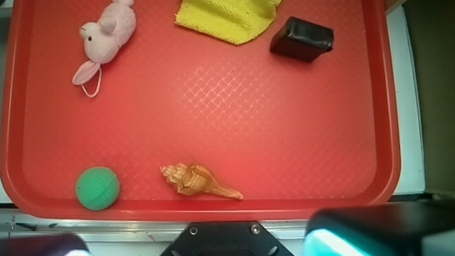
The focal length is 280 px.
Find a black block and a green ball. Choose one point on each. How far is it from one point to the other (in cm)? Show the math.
Black block: at (302, 40), depth ≈ 26.2 cm
Green ball: at (98, 186), depth ≈ 24.5 cm
Offset in the image plane ≈ 23.5 cm
Depth offset = 26.2 - 24.5 = 1.7 cm
Total distance = sqrt(offset in the image plane^2 + depth offset^2) = sqrt(23.5^2 + 1.7^2) = 23.6 cm
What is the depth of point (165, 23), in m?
0.300
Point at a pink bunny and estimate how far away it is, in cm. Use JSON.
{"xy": [107, 32], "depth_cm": 26.3}
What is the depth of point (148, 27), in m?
0.299
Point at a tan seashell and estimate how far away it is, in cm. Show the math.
Pixel: (198, 180)
Edge pixels: (200, 193), (203, 165)
Size in the image = sqrt((203 - 200)^2 + (193 - 165)^2) = 28 px
Actual size ≈ 2.6 cm
Depth = focal length * actual size / size in the image = 280 * 2.6 / 28 = 26.0 cm
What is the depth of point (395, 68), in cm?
31.2
